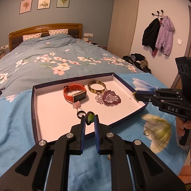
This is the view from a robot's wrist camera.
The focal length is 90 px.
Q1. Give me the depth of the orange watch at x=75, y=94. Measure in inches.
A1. 8.9 inches

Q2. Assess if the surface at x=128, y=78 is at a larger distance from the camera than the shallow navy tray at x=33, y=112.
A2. yep

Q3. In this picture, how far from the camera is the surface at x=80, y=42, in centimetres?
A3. 140.6 centimetres

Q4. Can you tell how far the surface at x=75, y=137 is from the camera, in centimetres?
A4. 7.3 centimetres

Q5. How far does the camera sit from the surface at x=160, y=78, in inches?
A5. 52.2 inches

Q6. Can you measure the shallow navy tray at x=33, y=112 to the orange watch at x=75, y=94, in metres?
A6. 0.114 metres

